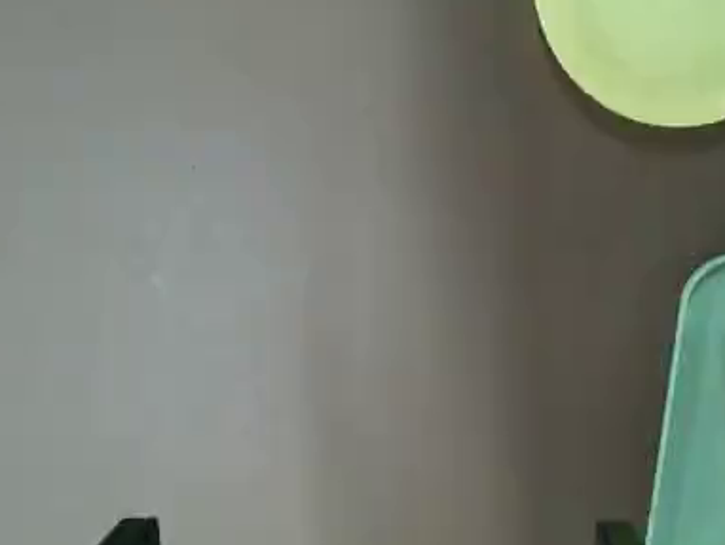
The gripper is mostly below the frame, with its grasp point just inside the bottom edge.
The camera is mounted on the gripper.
How far across, left or right, is the tray located at [701, 397] from the jaws?
1. 7.8 inches left
2. 7.8 inches right
2
If the end effector travels 20 inches straight along where it's pointed, does it stop short of the tray located at [701, 397]?
1. Yes
2. No
2
